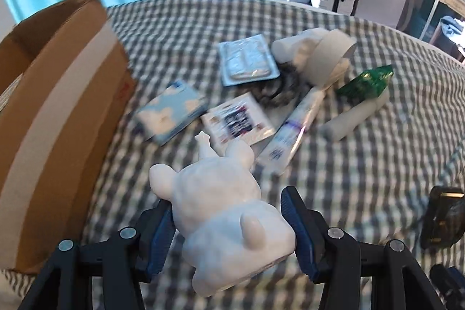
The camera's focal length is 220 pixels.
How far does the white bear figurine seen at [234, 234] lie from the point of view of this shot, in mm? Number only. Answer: 73
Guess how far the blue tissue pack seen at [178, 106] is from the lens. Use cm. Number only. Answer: 24.5
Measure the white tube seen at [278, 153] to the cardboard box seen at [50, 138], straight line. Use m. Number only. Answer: 0.219
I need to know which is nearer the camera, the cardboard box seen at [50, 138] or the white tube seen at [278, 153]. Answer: cardboard box
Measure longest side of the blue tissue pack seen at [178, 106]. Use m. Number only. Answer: 0.075
